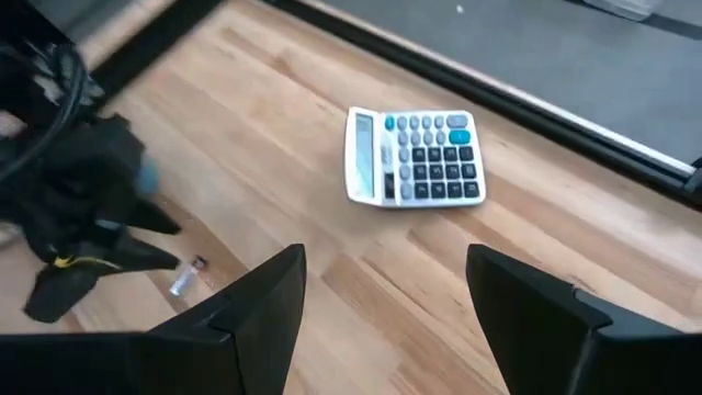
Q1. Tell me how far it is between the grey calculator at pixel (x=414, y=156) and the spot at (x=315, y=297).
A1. 0.183 metres

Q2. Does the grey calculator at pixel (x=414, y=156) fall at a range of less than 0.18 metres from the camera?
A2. No

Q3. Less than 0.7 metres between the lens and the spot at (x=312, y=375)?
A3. Yes

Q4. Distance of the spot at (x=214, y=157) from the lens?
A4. 0.477 metres

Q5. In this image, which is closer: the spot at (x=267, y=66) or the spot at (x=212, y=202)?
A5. The spot at (x=212, y=202)

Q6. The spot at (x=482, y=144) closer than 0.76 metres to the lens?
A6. Yes

